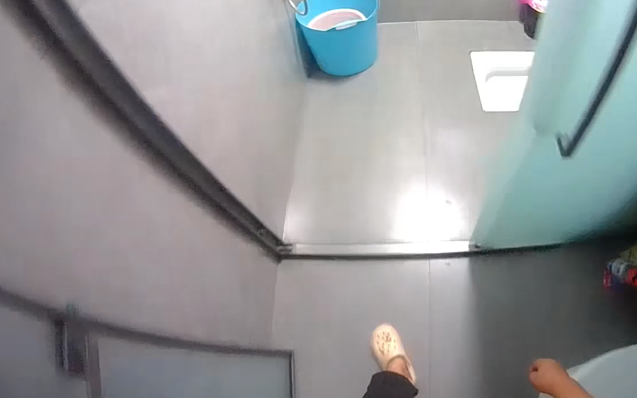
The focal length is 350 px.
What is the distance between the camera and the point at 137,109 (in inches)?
24.41

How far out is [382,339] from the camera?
1.12 metres

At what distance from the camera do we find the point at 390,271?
1290 millimetres

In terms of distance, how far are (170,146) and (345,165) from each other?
86.9 cm

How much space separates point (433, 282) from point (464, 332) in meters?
0.22

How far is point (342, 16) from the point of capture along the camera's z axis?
1532mm

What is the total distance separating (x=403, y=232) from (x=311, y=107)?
76.6 cm

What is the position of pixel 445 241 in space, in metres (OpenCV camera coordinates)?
(0.480, 0.168, 1.278)

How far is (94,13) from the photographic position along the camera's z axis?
19.72 inches

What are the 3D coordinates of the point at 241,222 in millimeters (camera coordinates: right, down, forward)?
(-239, 74, 1080)

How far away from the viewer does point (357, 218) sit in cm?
138.4

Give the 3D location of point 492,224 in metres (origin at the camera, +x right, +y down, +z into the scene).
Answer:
(0.515, 0.085, 0.963)

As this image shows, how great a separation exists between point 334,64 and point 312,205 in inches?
29.15

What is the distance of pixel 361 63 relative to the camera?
1691 millimetres

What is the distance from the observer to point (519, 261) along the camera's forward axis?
3.813 ft

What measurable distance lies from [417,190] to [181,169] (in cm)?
94.8

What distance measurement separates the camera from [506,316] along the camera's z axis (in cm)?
109.3
